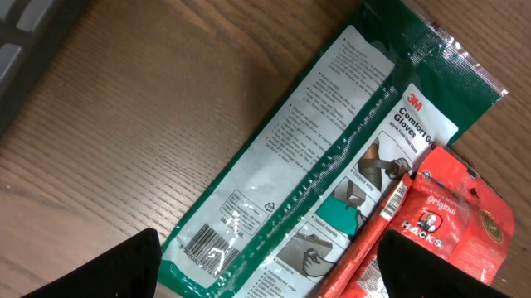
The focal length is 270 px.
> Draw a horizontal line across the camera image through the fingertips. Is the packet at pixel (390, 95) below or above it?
Above
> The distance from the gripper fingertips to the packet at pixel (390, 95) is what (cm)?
About 17.3 cm
